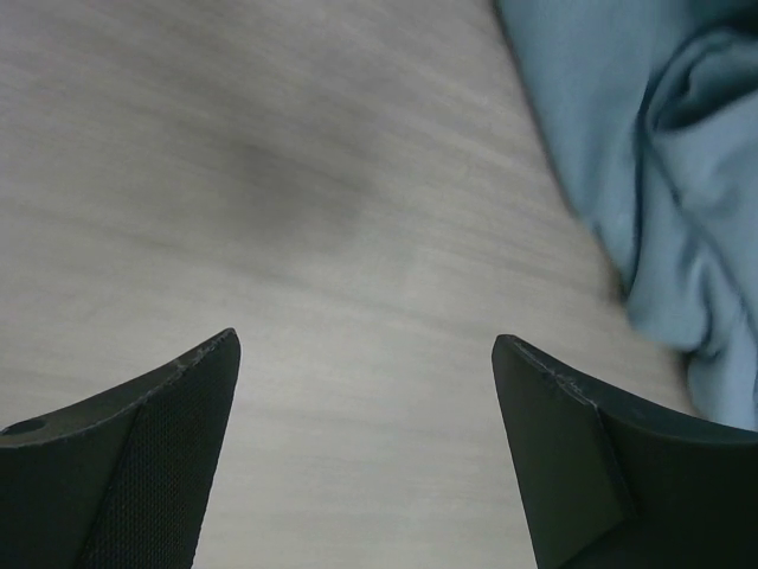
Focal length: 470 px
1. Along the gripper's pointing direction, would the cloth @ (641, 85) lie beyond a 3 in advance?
Yes
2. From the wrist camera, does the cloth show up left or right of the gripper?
right
